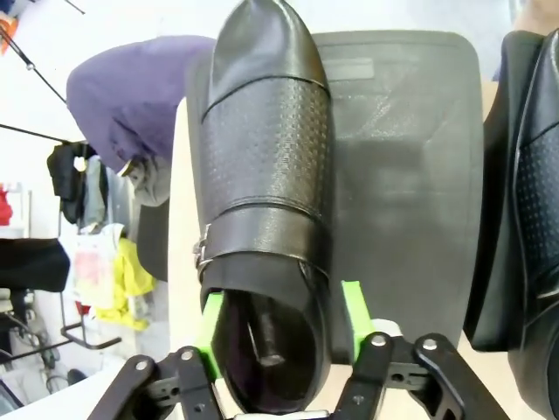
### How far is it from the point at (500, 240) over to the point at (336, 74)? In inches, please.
roughly 6.4 in

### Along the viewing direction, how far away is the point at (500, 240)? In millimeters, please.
It's about 190 mm away.

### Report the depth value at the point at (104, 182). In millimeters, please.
Depth: 1340 mm.

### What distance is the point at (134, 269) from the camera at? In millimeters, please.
Estimated at 1298 mm.

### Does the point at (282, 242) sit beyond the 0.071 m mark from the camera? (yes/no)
Yes.

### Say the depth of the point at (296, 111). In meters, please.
It's roughly 0.156 m from the lens.

